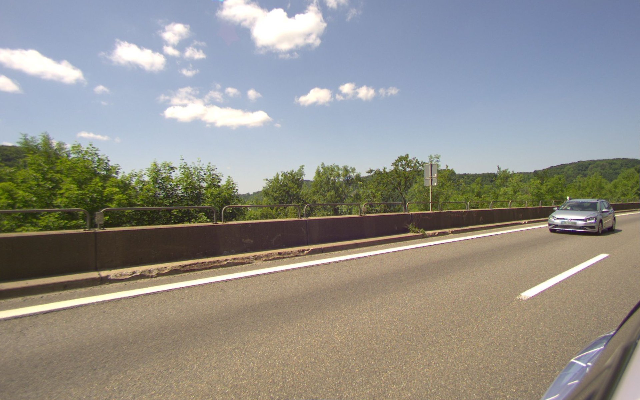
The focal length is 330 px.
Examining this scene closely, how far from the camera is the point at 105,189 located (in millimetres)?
10381

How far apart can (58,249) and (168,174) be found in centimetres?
818

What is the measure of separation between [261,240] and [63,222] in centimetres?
618

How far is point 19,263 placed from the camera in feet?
17.8

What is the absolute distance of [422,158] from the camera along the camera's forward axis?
3236 cm

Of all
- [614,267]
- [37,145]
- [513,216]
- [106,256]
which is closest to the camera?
[106,256]

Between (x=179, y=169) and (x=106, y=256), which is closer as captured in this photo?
(x=106, y=256)

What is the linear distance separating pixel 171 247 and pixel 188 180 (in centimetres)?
672

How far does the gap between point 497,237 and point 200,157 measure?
1227cm

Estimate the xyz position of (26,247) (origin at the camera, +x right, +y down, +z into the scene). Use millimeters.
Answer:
(-4806, 814, 5502)

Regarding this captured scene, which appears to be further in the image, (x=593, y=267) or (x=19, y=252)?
(x=593, y=267)

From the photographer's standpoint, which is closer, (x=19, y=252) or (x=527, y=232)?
(x=19, y=252)

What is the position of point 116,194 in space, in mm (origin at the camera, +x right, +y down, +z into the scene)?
(-6316, -64, 10514)

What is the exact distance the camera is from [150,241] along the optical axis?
6.71 m

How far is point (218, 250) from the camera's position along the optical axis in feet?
24.9

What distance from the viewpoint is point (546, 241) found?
36.3 feet

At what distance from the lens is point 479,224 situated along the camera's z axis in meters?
15.5

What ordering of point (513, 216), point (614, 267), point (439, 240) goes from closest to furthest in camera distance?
point (614, 267), point (439, 240), point (513, 216)

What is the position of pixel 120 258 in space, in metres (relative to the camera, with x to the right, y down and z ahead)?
(-3.76, 1.14, 6.36)

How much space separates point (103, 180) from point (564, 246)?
16071 mm

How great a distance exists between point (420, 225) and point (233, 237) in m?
7.77

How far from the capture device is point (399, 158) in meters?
29.4

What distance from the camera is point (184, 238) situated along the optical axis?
715 cm
